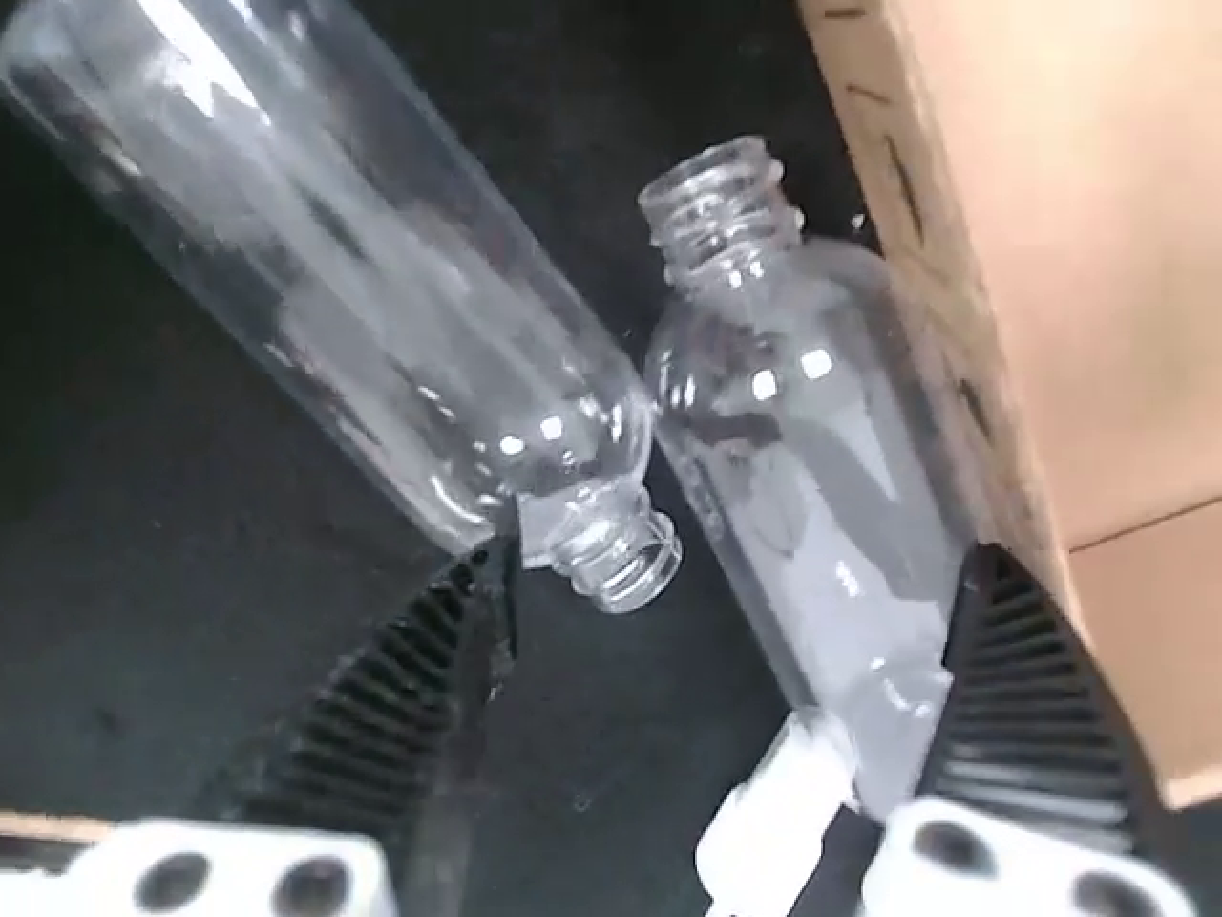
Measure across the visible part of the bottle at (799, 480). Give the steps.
True size: about 3.5 cm
Edge pixels: (695, 511), (926, 444)
Size in pixels = sqrt((926 - 695)^2 + (511 - 444)^2) = 241 px
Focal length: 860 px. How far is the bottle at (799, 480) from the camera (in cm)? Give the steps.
Depth = focal length * true size / size in pixels = 860 * 3.5 / 241 = 12.5 cm
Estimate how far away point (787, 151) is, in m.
0.135
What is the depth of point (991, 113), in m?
0.131
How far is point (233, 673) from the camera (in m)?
0.180
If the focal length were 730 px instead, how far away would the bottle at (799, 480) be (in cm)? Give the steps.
Depth = focal length * true size / size in pixels = 730 * 3.5 / 241 = 10.6 cm
